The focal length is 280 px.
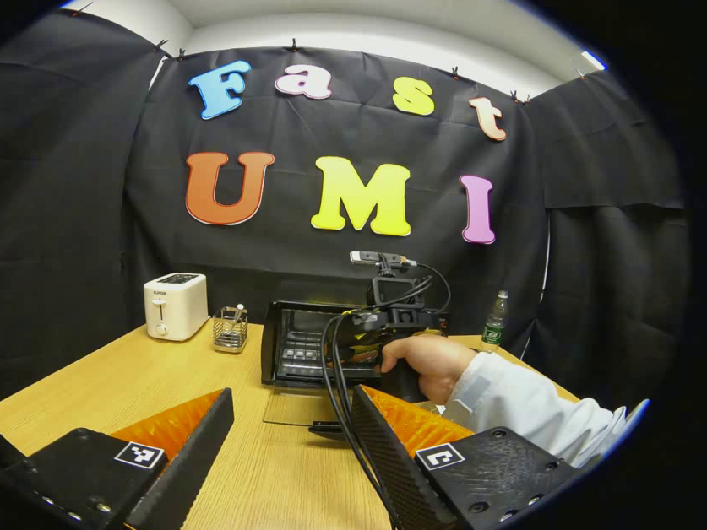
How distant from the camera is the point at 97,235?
23.16 inches

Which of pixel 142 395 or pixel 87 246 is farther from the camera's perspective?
pixel 87 246

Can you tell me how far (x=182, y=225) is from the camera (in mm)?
797

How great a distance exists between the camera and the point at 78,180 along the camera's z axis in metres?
0.47

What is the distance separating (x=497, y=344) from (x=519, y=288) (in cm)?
52.6

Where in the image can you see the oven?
(289,346)

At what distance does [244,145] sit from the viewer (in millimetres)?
861

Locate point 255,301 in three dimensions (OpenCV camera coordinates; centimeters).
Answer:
(-33.0, 14.2, 86.5)

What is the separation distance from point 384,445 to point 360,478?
28.8cm

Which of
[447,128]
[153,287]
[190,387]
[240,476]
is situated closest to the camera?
[240,476]

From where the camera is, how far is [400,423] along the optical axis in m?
0.10

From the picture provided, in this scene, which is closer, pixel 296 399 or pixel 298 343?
pixel 296 399

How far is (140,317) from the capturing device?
785mm

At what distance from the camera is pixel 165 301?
0.53 meters

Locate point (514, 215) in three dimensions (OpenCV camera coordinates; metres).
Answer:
(0.733, -0.251, 1.033)

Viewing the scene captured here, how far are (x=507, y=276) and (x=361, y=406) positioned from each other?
1145 mm

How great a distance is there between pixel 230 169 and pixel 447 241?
0.85m

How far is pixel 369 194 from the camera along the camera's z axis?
36.50 inches
